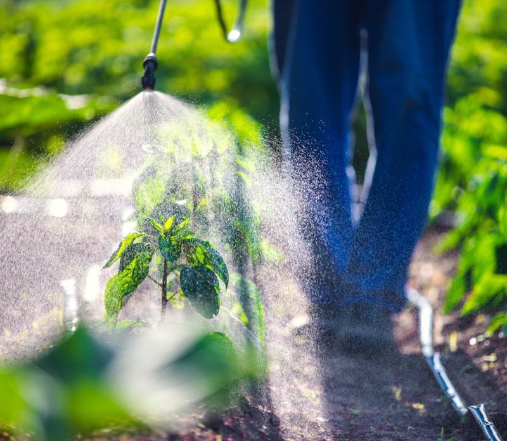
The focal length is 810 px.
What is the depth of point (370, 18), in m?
1.72
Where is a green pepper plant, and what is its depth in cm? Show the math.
Pixel: (175, 260)
Opposite edges: (102, 268), (224, 263)
Size in the image = sqrt((224 - 102)**2 + (268 - 263)**2) = 122 px
True size ~ 16.7 cm
Distance = focal length * true size / size in the image = 810 * 16.7 / 122 = 110.9 cm
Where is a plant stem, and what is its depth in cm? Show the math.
Pixel: (164, 291)
Opposite edges: (163, 321), (165, 259)
Size in the image = sqrt((165 - 163)**2 + (321 - 259)**2) = 62 px
True size ~ 8.8 cm
Distance = focal length * true size / size in the image = 810 * 8.8 / 62 = 115.0 cm
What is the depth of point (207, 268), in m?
1.11
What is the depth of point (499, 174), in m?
1.58
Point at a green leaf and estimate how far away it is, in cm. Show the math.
Pixel: (125, 284)
Opposite edges: (108, 326), (147, 250)
Size in the image = sqrt((147 - 108)**2 + (326 - 250)**2) = 85 px
True size ~ 11.7 cm
Distance = focal length * true size / size in the image = 810 * 11.7 / 85 = 111.5 cm
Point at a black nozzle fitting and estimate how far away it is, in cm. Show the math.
Pixel: (149, 71)
Opposite edges: (147, 89), (151, 52)
Size in the image = sqrt((151 - 147)**2 + (89 - 52)**2) = 37 px
True size ~ 6.1 cm
Distance = focal length * true size / size in the image = 810 * 6.1 / 37 = 133.5 cm
